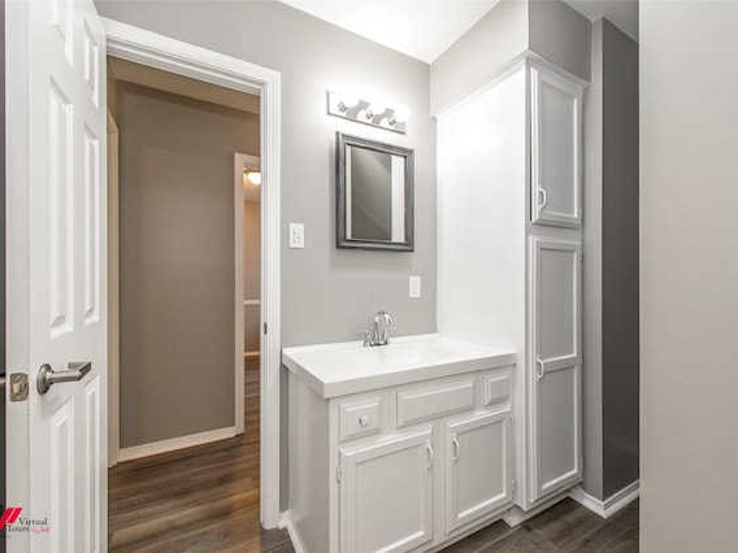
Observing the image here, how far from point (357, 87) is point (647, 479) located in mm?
2068

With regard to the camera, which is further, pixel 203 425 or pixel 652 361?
pixel 203 425

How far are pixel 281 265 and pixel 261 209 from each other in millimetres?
303

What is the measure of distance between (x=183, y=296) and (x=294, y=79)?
1.67 metres

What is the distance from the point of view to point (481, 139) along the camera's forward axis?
187cm

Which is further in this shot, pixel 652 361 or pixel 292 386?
pixel 292 386

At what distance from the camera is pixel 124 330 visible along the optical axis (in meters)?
2.39

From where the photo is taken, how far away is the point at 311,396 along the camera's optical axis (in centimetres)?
142

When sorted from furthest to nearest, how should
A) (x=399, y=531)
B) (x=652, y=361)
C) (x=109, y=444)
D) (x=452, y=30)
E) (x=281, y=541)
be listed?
(x=109, y=444) → (x=452, y=30) → (x=281, y=541) → (x=399, y=531) → (x=652, y=361)

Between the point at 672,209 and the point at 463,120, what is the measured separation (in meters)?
1.45

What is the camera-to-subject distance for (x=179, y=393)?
8.43 feet

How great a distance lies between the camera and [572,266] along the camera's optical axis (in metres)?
1.83

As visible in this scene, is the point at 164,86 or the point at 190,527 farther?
the point at 164,86

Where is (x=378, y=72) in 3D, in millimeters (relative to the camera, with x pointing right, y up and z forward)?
(62, 1186, 2035)

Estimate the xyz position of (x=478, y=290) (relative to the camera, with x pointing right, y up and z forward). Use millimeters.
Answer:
(609, -75, 1902)

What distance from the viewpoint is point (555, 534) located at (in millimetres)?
1612

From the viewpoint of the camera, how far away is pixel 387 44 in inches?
80.3

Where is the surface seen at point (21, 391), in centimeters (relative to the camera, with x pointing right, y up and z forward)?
(-69, -23, 74)

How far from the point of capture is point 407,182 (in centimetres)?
205

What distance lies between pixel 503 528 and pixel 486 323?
98 centimetres

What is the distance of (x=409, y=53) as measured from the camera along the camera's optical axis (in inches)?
82.9

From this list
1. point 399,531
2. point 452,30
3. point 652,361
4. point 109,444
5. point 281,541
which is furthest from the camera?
point 109,444

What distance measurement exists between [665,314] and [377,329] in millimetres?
1359
